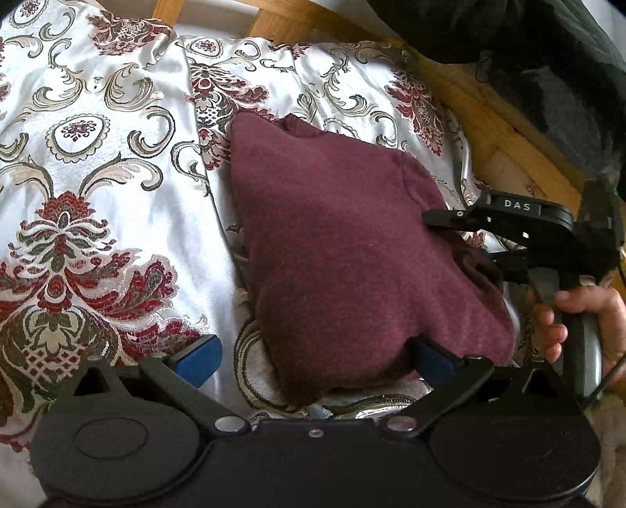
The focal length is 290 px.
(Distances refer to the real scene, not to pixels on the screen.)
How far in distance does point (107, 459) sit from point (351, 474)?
0.161 ft

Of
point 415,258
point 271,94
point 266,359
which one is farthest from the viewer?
point 271,94

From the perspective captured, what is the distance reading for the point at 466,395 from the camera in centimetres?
7.0

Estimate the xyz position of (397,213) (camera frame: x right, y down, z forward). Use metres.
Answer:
(0.068, -0.048, 0.238)

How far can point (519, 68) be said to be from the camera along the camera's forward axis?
12.53 inches

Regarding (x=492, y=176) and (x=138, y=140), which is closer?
(x=138, y=140)

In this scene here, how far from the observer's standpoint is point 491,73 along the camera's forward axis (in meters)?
0.382

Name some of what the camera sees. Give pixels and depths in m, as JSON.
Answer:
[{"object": "patterned bedspread", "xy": [98, 188], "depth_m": 0.169}]

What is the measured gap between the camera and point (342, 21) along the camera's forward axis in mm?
451

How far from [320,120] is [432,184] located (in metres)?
0.169

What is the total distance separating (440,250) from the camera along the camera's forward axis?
234 millimetres

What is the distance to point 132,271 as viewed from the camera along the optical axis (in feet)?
0.482

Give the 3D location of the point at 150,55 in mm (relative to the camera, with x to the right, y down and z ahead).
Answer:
(-223, -287, 265)

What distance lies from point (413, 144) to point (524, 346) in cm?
32.6

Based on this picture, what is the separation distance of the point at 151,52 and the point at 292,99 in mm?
217

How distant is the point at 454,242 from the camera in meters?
0.250

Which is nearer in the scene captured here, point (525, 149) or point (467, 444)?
point (467, 444)

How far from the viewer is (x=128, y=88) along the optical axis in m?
0.224
